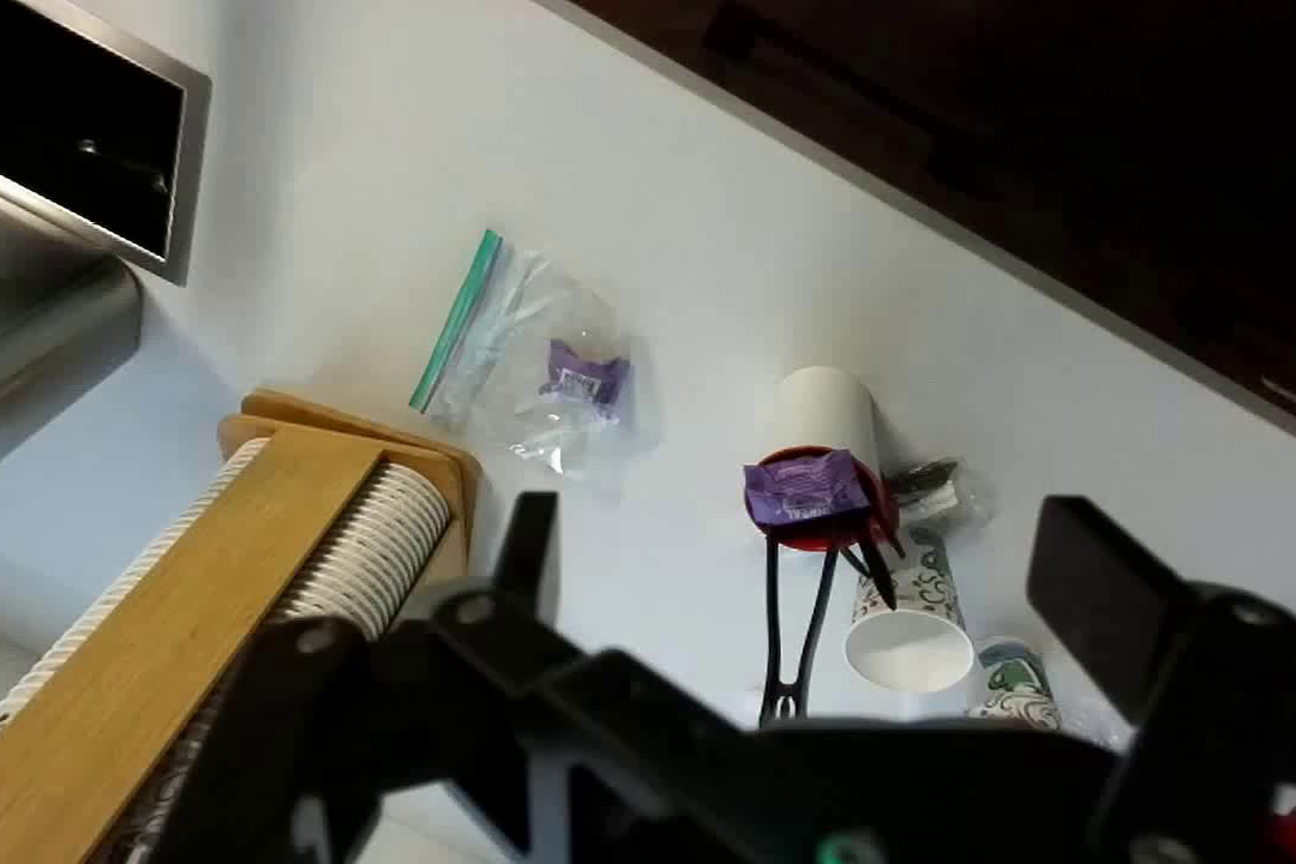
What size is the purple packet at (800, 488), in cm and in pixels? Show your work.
Physical span: about 7.0 cm
Endpoints: (747, 498), (858, 479)
Span in the image = sqrt((858 - 747)^2 + (498 - 479)^2) = 113 px
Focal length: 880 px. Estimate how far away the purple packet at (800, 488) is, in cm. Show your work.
Depth = focal length * physical span / span in the image = 880 * 7.0 / 113 = 54.5 cm
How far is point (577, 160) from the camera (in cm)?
58.0
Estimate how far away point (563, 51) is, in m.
0.542
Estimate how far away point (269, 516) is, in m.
0.657
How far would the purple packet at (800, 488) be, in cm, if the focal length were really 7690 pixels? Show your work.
Depth = focal length * physical span / span in the image = 7690 * 7.0 / 113 = 476.4 cm
